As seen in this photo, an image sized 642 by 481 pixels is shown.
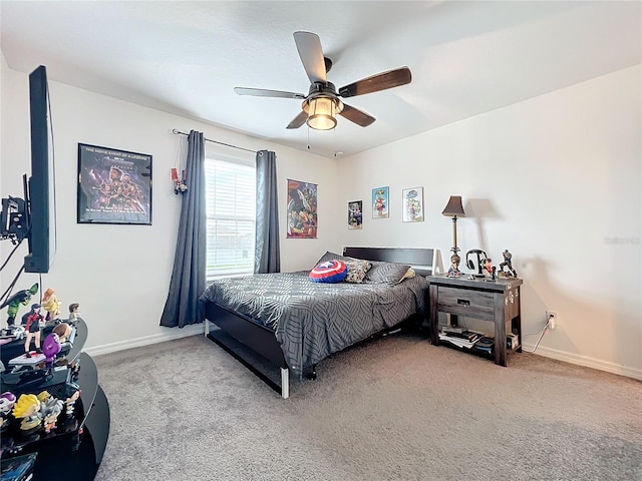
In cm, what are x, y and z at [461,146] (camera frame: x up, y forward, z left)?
(109, 321, -163)

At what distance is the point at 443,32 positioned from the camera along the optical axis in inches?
73.2

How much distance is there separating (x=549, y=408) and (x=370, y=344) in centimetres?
147

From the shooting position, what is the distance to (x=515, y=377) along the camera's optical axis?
2.21 metres

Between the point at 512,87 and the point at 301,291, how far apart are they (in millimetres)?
2661

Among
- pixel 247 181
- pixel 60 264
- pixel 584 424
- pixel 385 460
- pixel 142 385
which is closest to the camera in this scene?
pixel 385 460

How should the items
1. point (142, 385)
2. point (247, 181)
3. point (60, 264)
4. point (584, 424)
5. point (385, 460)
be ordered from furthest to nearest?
point (247, 181) > point (60, 264) > point (142, 385) > point (584, 424) > point (385, 460)

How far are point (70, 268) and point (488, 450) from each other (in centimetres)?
344

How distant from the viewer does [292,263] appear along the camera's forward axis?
421 centimetres

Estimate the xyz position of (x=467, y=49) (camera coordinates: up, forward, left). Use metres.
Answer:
(1.39, 2.02, -1.07)

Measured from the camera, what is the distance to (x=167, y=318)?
2994mm

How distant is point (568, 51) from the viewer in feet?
6.71

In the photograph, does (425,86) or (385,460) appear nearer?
(385,460)

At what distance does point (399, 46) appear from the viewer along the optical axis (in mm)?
2006

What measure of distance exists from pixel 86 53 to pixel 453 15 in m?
2.60

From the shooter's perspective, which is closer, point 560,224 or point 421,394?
point 421,394

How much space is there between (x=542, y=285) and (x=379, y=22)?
2684 millimetres

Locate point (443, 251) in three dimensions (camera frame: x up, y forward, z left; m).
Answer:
(-0.13, 3.39, -1.50)

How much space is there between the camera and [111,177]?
2730 mm

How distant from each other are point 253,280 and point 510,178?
292 cm

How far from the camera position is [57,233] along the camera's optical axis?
2.47 meters

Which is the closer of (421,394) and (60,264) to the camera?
(421,394)

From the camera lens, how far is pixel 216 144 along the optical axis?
3.44 m
